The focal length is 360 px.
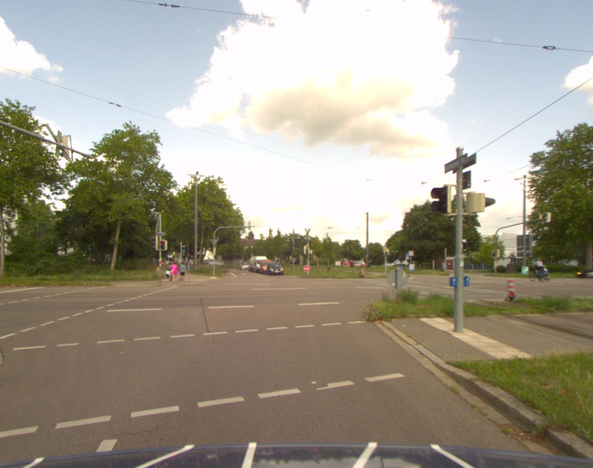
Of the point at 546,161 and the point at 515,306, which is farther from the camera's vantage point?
the point at 546,161

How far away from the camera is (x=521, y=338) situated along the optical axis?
779 cm

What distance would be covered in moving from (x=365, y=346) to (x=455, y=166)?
154 inches

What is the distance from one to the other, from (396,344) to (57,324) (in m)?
8.42

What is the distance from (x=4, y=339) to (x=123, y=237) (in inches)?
1379

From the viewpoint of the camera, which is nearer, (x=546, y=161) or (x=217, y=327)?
(x=217, y=327)

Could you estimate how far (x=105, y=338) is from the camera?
7.20m

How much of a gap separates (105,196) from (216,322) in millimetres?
27139

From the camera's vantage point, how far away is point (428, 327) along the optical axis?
8.58m

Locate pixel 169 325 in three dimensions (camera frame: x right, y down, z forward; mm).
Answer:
(-3391, 2385, 8765)

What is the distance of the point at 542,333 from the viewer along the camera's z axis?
8.35 meters

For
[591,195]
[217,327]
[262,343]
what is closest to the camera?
[262,343]

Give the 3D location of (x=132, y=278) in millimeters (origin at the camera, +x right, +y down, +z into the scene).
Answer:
(-13694, 3616, 27481)

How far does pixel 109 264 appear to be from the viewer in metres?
35.9

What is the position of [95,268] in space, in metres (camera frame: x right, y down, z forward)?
(-21.11, 3.56, 34.38)

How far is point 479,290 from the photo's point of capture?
2031cm

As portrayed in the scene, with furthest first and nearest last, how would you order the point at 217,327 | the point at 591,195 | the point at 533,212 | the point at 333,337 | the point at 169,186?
the point at 533,212 > the point at 591,195 > the point at 169,186 > the point at 217,327 > the point at 333,337

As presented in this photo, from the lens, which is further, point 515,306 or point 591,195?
point 591,195

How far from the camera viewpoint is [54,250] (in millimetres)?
36164

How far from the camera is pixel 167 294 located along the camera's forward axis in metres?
16.2

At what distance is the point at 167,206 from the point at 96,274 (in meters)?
9.39

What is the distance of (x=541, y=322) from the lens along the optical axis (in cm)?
985

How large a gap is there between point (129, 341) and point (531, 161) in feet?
179
